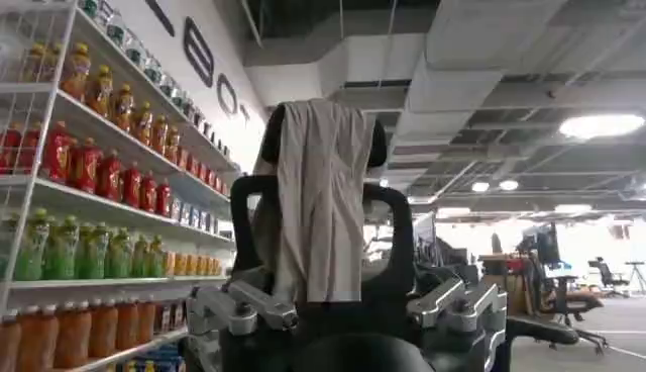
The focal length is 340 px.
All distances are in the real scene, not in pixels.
Give me the direct distance from pixel x=251, y=184 to pixel x=256, y=261.

11.3 centimetres.

Judge whether pixel x=256, y=261 lies more than 62 centimetres away from the camera. Yes or no?

No.

Estimate the camera's range to pixel x=251, y=184.

50.1 centimetres.

